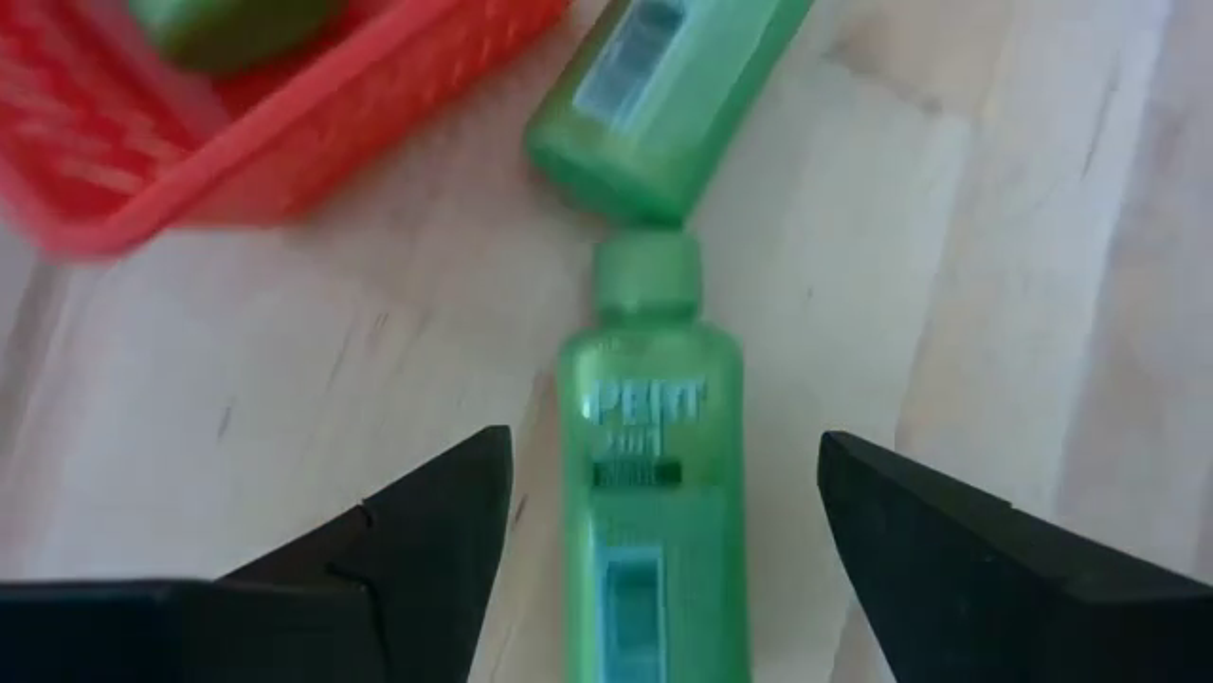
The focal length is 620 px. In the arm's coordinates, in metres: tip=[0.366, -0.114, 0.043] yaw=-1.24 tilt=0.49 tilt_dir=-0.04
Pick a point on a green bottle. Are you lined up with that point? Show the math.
Green bottle: at (651, 369)
Going straight down, the gripper lands at: (650, 450)
Offset right in the image ≈ 0.000 m
Offset up in the image ≈ 0.016 m
Image right, in the arm's axes = (cos(yaw), sin(yaw)) = (cos(-1.24), sin(-1.24)) = (0.325, -0.946)
Image up, in the arm's axes = (-sin(yaw), cos(yaw)) = (0.946, 0.325)
Move = offset right · image right + offset up · image up = 0.000 · (0.325, -0.946) + 0.016 · (0.946, 0.325) = (0.015, 0.005) m
New position = tip + move = (0.366, -0.114) + (0.015, 0.005) = (0.381, -0.109) m
Length of the move = √(0.015² + 0.005²) = 0.016 m
Lined up (within 0.02 m)? 0.016 < 0.02, so yes
